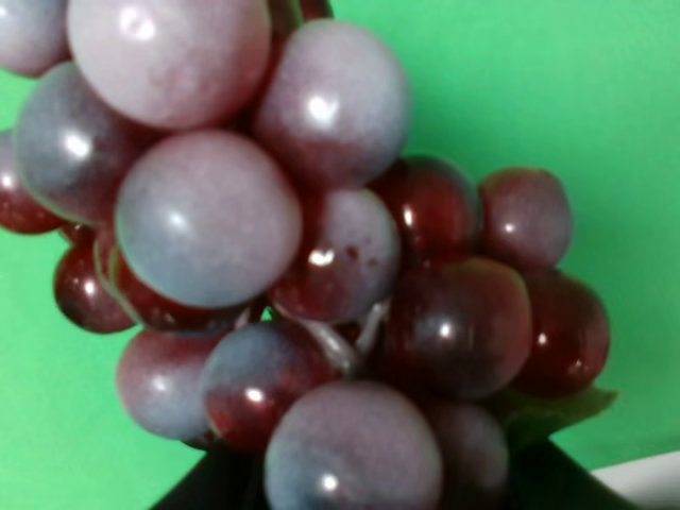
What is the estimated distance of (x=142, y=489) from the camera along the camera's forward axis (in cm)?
34.7

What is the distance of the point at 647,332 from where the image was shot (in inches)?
13.69

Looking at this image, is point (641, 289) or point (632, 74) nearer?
point (632, 74)

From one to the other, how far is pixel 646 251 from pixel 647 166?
0.044m

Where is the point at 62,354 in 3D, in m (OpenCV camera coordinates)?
(-0.137, 0.051, 0.323)

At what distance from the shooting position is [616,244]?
0.333 metres

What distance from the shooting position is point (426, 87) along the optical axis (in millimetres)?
303

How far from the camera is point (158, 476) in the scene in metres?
0.346

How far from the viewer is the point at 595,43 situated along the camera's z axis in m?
0.304

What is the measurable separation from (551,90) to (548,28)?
0.028 metres

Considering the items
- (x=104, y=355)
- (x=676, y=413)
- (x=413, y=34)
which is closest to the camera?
(x=413, y=34)

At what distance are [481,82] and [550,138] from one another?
0.044m

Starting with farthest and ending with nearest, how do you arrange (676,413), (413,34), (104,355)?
(676,413), (104,355), (413,34)

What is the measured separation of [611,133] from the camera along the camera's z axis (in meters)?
0.316

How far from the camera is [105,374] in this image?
1.076 feet

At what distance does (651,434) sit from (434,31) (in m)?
0.251

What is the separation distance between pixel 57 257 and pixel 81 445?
10.1 centimetres

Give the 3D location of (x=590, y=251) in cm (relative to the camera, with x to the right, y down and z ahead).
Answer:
(12.8, 0.0, 33.2)

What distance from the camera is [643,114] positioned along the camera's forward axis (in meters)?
0.315

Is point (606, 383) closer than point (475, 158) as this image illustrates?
No

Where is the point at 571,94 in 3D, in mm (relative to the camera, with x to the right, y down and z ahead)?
(110, -75, 310)

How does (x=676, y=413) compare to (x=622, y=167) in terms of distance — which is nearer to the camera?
(x=622, y=167)

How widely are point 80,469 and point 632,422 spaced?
0.299 metres
